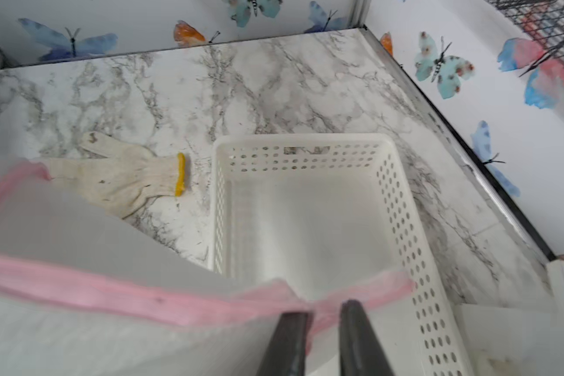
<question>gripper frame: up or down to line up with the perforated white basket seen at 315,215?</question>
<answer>Down.</answer>
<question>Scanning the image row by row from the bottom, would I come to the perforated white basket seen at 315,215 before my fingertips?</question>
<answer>No.</answer>
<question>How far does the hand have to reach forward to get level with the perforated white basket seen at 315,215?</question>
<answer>27.8cm.</answer>
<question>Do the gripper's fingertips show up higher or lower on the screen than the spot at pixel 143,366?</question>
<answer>Higher.</answer>
